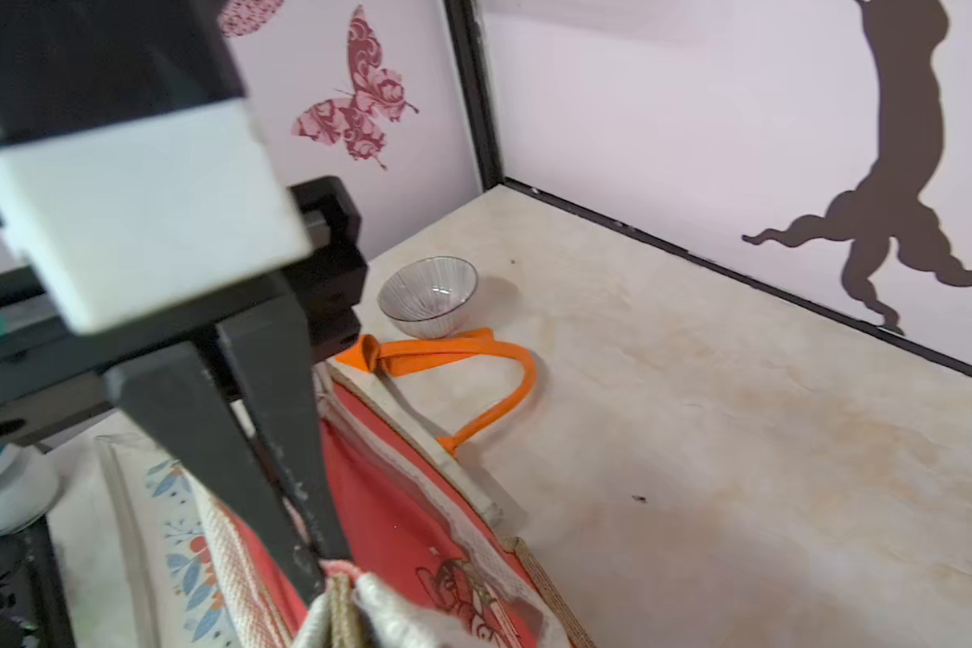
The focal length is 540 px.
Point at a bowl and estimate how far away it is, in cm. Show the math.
Location: (423, 299)
Opposite edges: (390, 277), (465, 310)
Apparent size = sqrt((465 - 390)^2 + (310 - 277)^2) = 82 px
Actual size: about 9.6 cm
Distance from the camera = focal length * actual size / apparent size = 540 * 9.6 / 82 = 63.2 cm
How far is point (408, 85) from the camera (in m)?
0.782
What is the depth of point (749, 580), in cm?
40.3
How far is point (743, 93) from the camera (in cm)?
55.9
